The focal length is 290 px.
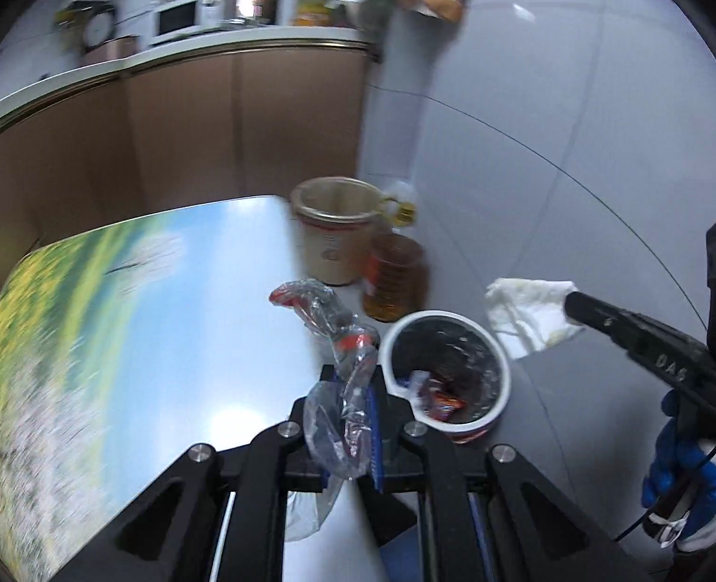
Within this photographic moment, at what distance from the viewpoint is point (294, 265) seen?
12.17 inches

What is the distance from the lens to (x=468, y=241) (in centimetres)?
61.5

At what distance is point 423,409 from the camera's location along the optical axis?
524mm

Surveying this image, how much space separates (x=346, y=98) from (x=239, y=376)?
98.2cm

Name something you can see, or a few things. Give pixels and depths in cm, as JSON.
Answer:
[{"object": "amber bottle", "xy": [395, 277], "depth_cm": 74.2}, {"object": "tissue", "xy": [532, 310], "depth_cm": 16.8}, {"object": "white trash bin", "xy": [498, 357], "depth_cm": 49.2}, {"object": "beige paper cup", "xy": [333, 234], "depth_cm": 77.3}]

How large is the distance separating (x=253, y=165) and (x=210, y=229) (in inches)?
30.32

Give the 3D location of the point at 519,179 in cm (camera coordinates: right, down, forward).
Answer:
(28.5, -19.6, 42.5)

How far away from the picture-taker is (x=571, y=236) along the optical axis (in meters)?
0.330

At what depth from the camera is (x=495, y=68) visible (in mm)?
405

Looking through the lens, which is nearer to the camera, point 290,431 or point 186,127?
point 290,431

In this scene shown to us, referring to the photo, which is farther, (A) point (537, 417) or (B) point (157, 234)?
(A) point (537, 417)

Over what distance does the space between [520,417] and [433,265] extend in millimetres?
482

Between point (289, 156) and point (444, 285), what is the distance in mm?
727

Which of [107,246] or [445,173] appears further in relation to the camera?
[445,173]

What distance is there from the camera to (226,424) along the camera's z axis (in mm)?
182

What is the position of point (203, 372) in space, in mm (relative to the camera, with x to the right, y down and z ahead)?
(-127, 66, 208)

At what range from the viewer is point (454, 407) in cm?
55.9

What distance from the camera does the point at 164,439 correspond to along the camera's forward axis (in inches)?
6.34
